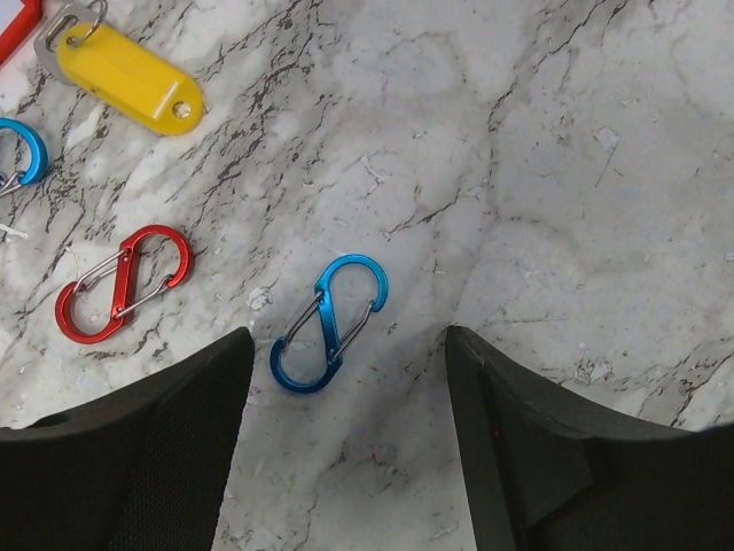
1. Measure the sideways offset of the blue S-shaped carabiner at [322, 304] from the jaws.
Left by 0.9 cm
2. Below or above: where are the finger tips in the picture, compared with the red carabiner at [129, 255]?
Below
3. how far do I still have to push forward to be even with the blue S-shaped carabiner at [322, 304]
Approximately 0.9 cm
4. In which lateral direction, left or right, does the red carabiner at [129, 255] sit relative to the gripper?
Left
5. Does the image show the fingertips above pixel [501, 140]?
No
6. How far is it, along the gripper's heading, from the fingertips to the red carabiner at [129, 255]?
Approximately 2.0 cm
